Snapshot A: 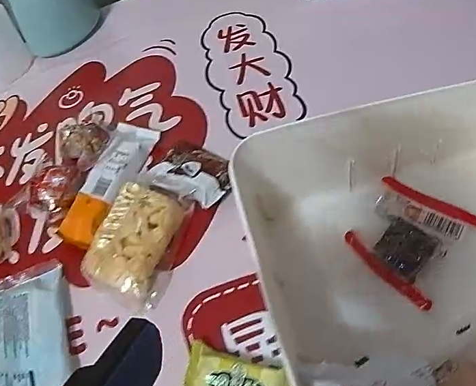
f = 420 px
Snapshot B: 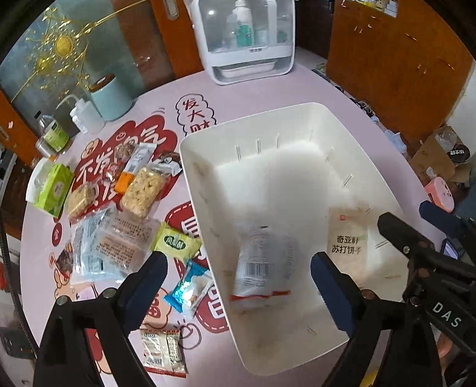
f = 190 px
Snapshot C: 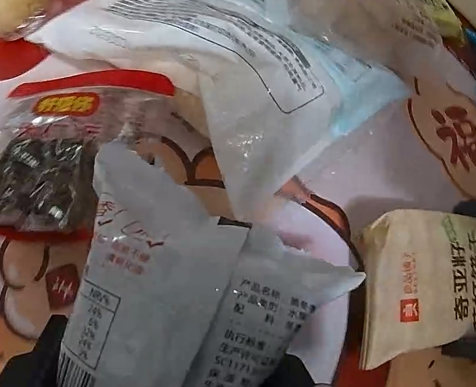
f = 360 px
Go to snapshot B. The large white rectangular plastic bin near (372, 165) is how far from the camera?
Approximately 213mm.
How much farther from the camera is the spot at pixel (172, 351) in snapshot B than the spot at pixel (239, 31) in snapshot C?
63mm.
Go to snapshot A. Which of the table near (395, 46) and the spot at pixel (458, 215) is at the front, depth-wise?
The spot at pixel (458, 215).
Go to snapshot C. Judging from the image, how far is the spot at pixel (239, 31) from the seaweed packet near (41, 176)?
Approximately 90mm.
